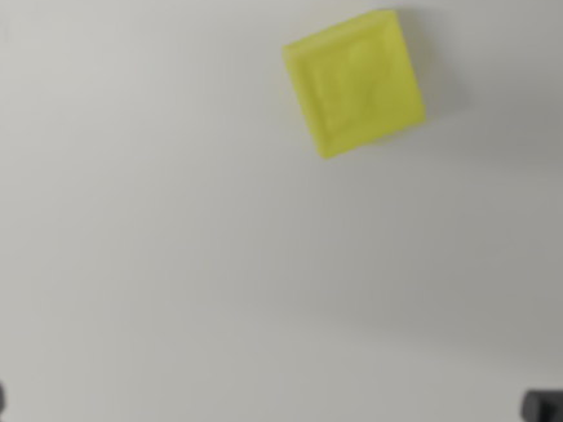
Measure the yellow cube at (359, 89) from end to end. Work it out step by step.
Actual size ≈ 5.6 cm
Edges: (336, 26), (377, 137)
Size in the image = √((377 - 336)² + (137 - 26)²) = 118 px
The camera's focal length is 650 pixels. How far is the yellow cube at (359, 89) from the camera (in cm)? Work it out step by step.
Depth = focal length × actual size / size in the image = 650 × 5.6 / 118 = 30.8 cm
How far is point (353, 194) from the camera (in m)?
0.376
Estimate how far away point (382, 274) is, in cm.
39.0
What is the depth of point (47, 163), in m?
0.372
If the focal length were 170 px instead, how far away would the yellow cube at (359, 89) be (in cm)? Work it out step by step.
Depth = focal length × actual size / size in the image = 170 × 5.6 / 118 = 8.1 cm
